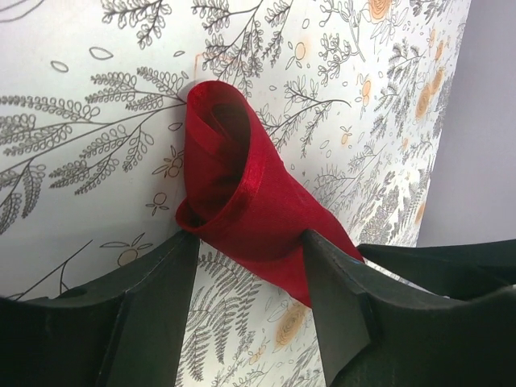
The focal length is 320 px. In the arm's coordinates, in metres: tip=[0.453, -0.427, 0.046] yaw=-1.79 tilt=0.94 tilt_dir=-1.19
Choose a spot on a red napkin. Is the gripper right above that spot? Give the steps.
Red napkin: at (244, 205)
Where the gripper would land: (248, 234)
Gap right in the picture ≈ -0.012 m
Gap up in the picture ≈ 0.021 m
Picture right, in the arm's axes = (cos(yaw), sin(yaw)) = (cos(-1.79), sin(-1.79)) = (-0.217, -0.976)
Picture up, in the arm's axes = (-sin(yaw), cos(yaw)) = (0.976, -0.217)
Move = gap right × picture right + gap up × picture up = -0.012 × (-0.217, -0.976) + 0.021 × (0.976, -0.217) = (0.023, 0.007) m
New position = tip + move = (0.453, -0.427) + (0.023, 0.007) = (0.476, -0.420) m
Length of the move = √(0.023² + 0.007²) = 0.024 m
Lined up (within 0.02 m)? 0.024 ≥ 0.02, so no
